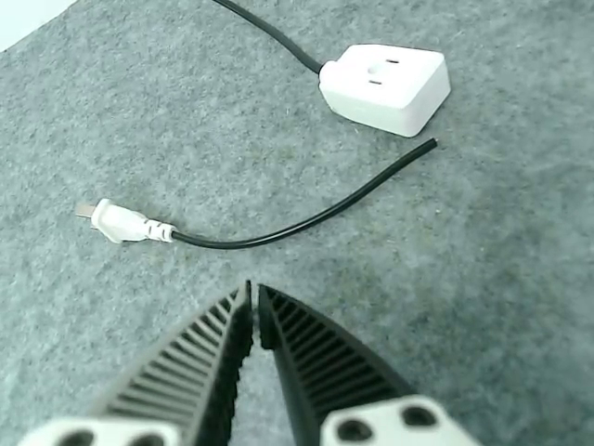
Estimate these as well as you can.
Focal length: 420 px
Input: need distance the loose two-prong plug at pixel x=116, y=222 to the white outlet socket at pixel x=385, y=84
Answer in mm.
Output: 140 millimetres
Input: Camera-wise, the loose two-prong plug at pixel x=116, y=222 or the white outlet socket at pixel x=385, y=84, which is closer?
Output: the white outlet socket
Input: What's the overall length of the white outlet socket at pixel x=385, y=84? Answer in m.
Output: 0.052 metres
